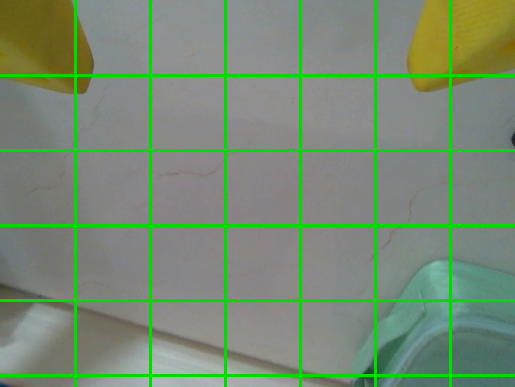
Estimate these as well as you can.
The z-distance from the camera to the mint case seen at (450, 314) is 27.5 centimeters.
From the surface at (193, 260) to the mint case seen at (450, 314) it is 30.0 centimeters.
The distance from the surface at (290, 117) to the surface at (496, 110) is 17.8 centimeters.
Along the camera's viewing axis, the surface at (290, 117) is 31.6 centimeters out.
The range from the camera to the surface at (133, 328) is 53.8 centimeters.
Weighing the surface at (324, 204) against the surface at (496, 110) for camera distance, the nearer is the surface at (496, 110).
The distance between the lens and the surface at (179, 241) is 42.4 centimeters.
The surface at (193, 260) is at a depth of 43.2 centimeters.
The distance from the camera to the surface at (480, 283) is 30.2 centimeters.
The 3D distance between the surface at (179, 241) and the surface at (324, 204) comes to 20.0 centimeters.
